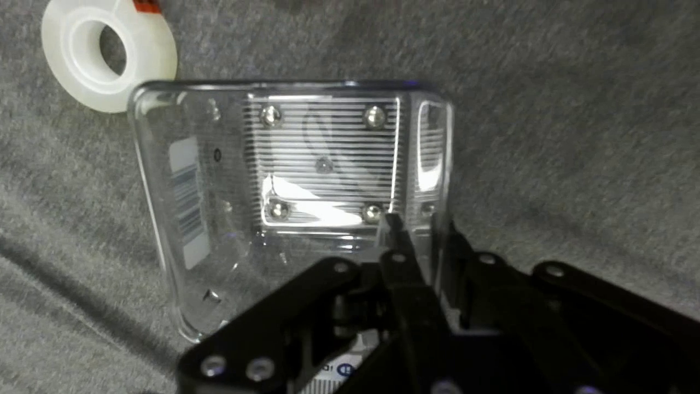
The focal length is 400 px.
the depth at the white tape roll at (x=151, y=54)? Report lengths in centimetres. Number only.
18.7
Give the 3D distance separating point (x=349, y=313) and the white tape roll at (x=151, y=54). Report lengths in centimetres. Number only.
15.3
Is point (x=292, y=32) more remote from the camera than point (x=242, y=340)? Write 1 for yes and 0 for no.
1
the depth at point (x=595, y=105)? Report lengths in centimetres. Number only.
18.6
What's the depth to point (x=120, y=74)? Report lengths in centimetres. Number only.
19.7
